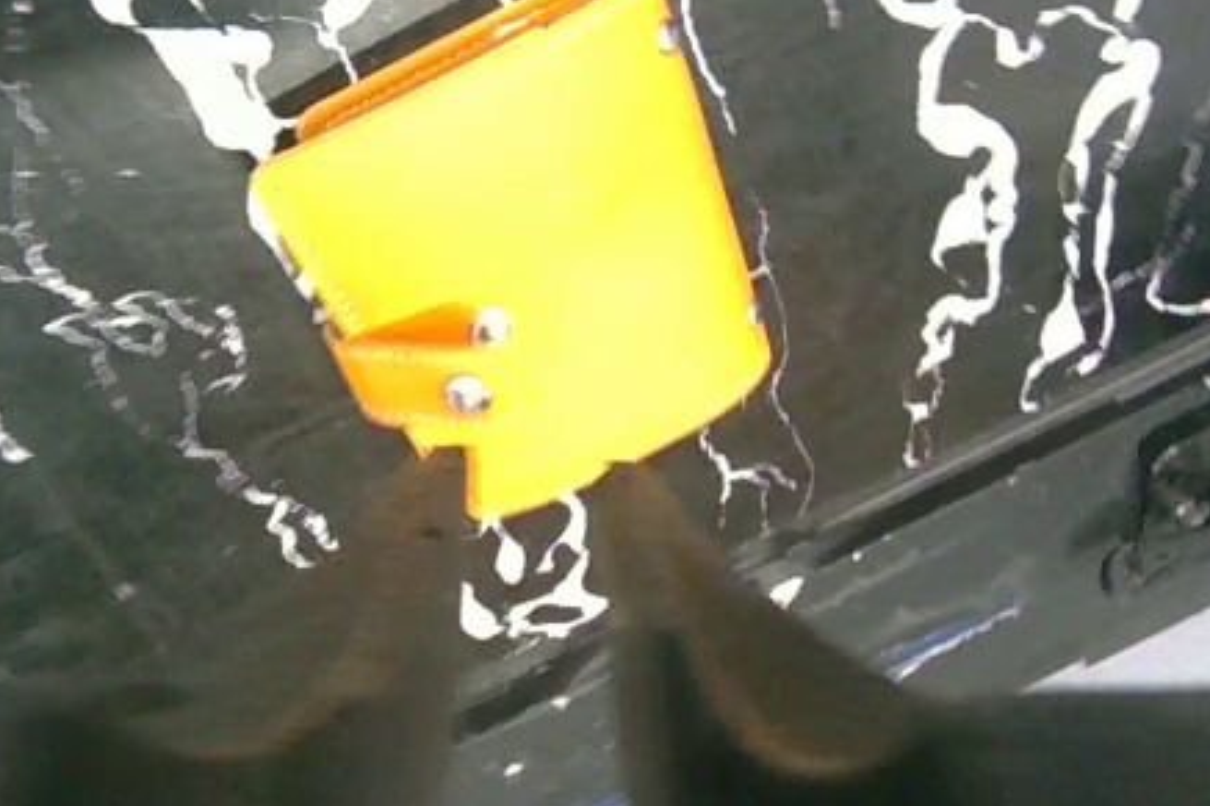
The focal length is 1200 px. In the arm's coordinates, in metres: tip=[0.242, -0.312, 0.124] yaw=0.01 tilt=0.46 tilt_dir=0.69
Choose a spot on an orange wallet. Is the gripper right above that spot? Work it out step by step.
Orange wallet: at (494, 198)
Going straight down, the gripper lands at: (365, 189)
Offset right in the image ≈ 0.024 m
Offset up in the image ≈ -0.006 m
Image right, in the arm's axes = (cos(yaw), sin(yaw)) = (cos(0.01), sin(0.01)) = (1.000, 0.010)
Image up, in the arm's axes = (-sin(yaw), cos(yaw)) = (-0.010, 1.000)
Move = offset right × image right + offset up × image up = 0.024 × (1.000, 0.010) + (-0.006) × (-0.010, 1.000) = (0.024, -0.006) m
Goal = tip + move = (0.242, -0.312) + (0.024, -0.006) = (0.266, -0.318) m
Distance to move = √(0.024² + (-0.006)²) = 0.025 m
Lined up (within 0.02 m)? 0.025 ≥ 0.02, so no
